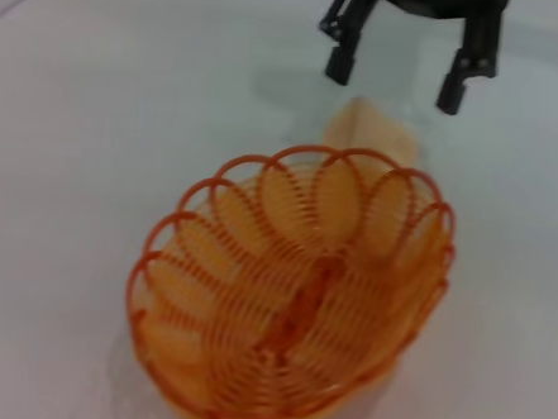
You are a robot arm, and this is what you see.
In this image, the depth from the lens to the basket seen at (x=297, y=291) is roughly 37.4 cm.
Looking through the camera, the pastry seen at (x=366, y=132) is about 46.9 cm away.
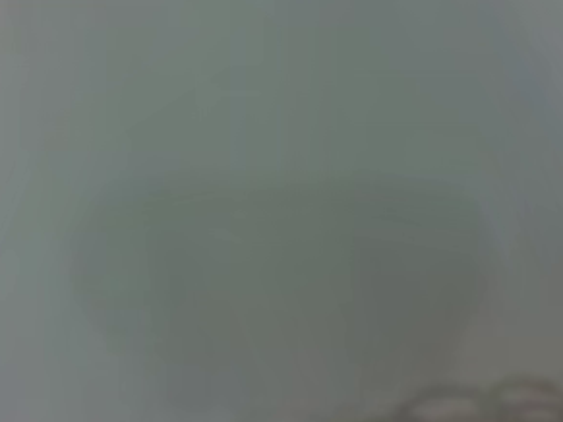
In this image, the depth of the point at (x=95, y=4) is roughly 25.4 cm.
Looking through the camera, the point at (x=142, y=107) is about 25.3 cm away.
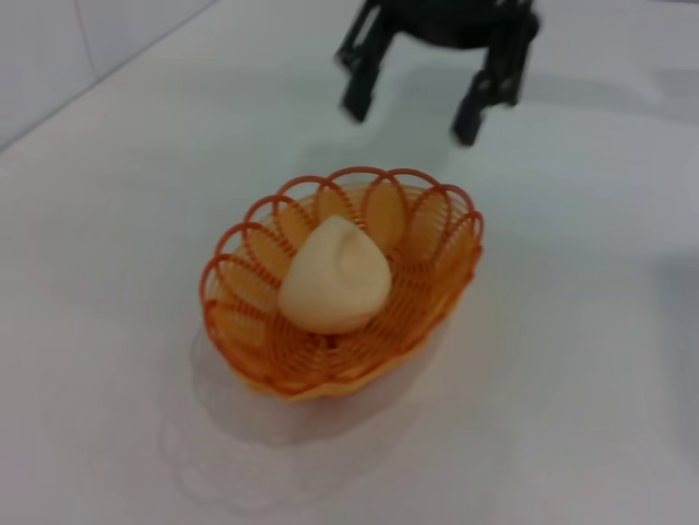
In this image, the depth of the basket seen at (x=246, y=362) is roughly 30.4 cm.
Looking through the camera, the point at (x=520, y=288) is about 39.8 cm away.
